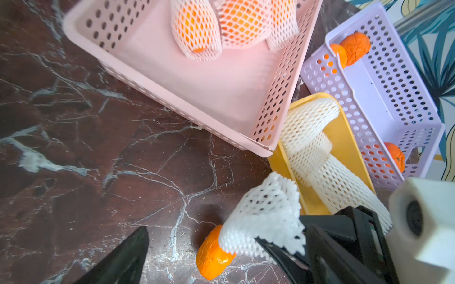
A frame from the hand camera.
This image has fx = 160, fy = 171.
the bare orange at (212, 257) alignment move from the gripper's centerline (centimeters) = 1.7 left, 11.2 down
the bare orange at (212, 257) forward distance from tips along the gripper's axis (centimeters) = 4.8
